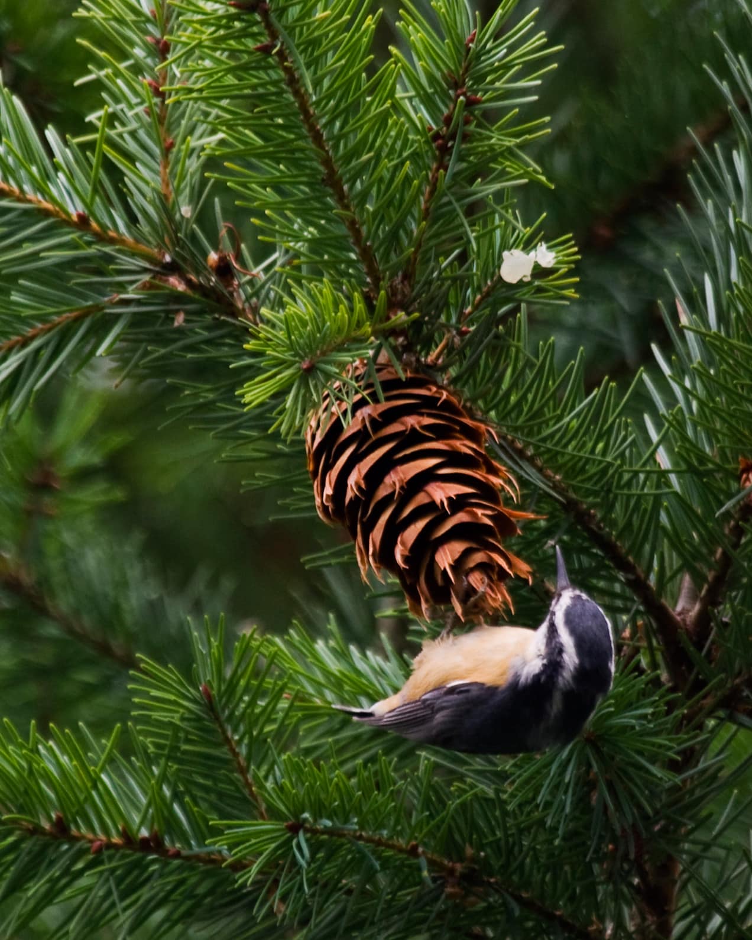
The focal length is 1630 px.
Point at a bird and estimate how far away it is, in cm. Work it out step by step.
Pixel: (506, 681)
Opposite edges: (364, 723), (612, 642)
Span in pixels = √((612 − 364)² + (723 − 642)²) = 261 px
True span ≈ 8.7 cm
Depth = focal length × true span ÷ span in pixels = 1630 × 8.7 ÷ 261 = 54.3 cm
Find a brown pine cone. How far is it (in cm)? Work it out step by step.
Pixel: (418, 493)
Opposite edges: (355, 398), (497, 610)
Span in pixels = √((497 − 355)² + (610 − 398)²) = 255 px
True span ≈ 7.6 cm
Depth = focal length × true span ÷ span in pixels = 1630 × 7.6 ÷ 255 = 48.6 cm
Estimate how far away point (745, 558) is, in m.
0.500
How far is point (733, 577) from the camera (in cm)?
51.4
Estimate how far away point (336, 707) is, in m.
0.569
